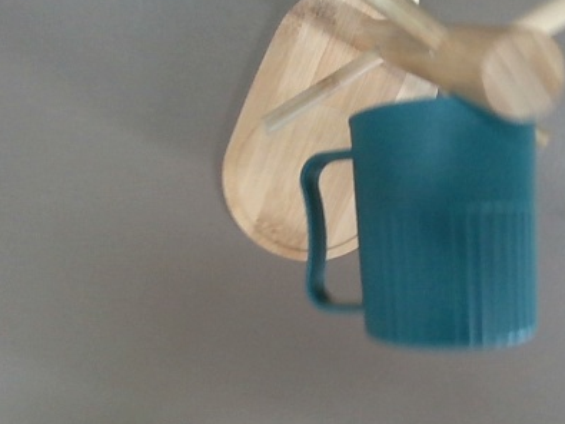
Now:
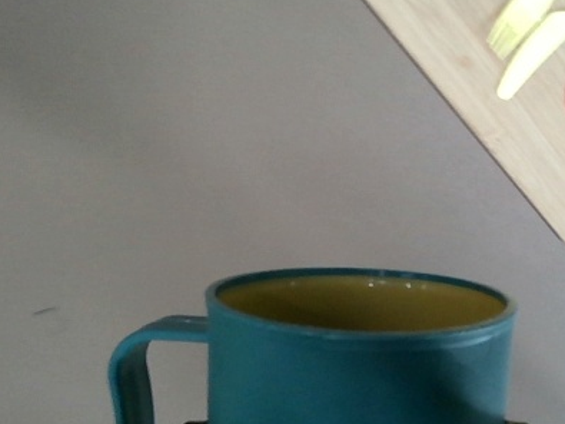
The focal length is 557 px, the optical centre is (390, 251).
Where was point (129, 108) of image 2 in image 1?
[450, 363]
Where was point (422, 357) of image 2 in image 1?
moved
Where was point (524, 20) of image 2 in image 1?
out of view
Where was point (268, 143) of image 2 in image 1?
[546, 357]
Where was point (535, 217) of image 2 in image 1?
out of view
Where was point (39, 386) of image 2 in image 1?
out of view
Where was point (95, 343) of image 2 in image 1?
out of view
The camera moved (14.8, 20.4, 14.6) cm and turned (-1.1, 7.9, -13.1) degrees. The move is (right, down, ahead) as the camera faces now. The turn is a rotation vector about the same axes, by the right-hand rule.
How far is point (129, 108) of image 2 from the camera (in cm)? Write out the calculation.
In image 1: (450, 363)
Lens distortion: small
Without the rotation = (450, 363) rotated by (1.1, -7.9, 13.1) degrees = (348, 354)
Shift in y = 354 - 108 = 246 px
Pixels from centre = 354 - 251 = 103 px
Depth = (focal length * move down - pixels from centre * move ahead) / shift = (557 * 20.4 - 103 * 14.6) / 246 = (11362.8 - 1503.8) / 246 = 9859 / 246 = 40.1 cm
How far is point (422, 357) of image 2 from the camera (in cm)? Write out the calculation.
In image 1: it moved, so can't triangulate
Depth: about 10.6 cm
